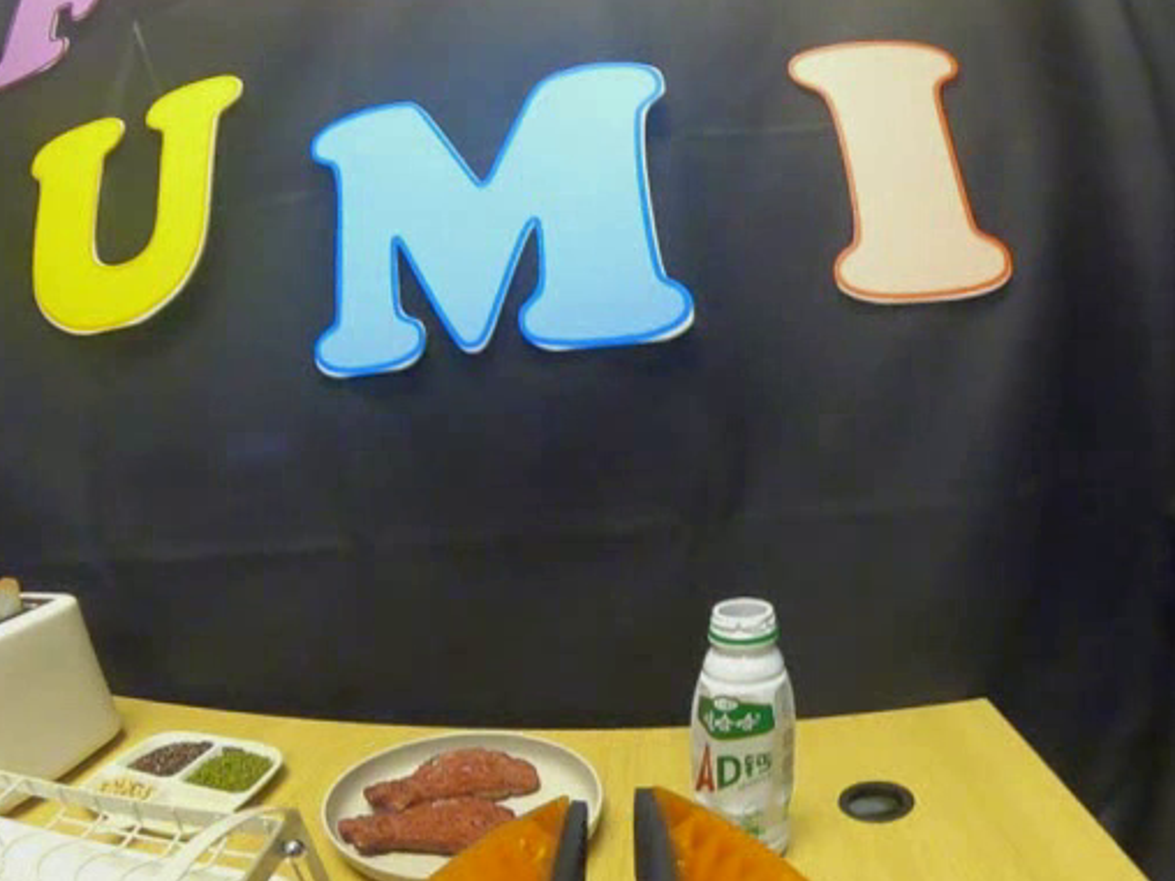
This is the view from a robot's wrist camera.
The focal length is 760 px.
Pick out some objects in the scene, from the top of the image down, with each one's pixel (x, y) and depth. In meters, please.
colorful foam letter: [570, 172], 0.604 m
colorful foam letter: [917, 237], 0.586 m
colorful foam letter: [77, 292], 0.638 m
white green bottle: [743, 722], 0.396 m
brown meat piece: [482, 773], 0.526 m
brown meat piece: [447, 826], 0.453 m

